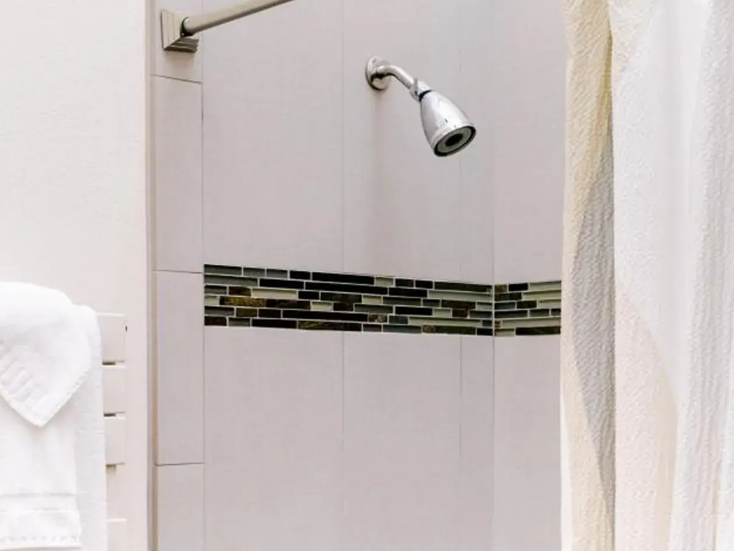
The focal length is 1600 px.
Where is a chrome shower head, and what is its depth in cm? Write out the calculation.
Location: (432, 109)
Edge pixels: (372, 58), (469, 144)
Apparent size = sqrt((469 - 372)^2 + (144 - 58)^2) = 130 px
Physical size: about 18.0 cm
Distance from the camera = focal length * physical size / apparent size = 1600 * 18.0 / 130 = 221.5 cm
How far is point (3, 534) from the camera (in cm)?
198.7
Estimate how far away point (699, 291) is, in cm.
172.5
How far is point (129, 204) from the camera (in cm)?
225.9
